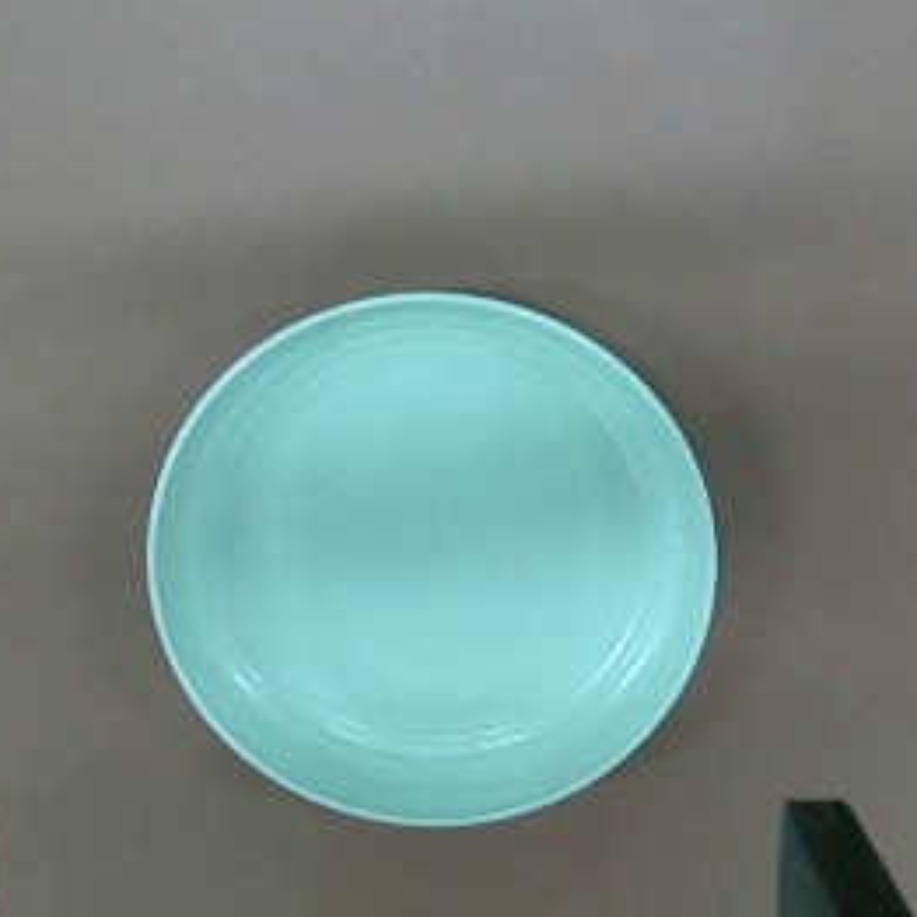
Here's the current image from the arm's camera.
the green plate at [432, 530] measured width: 7.7 inches
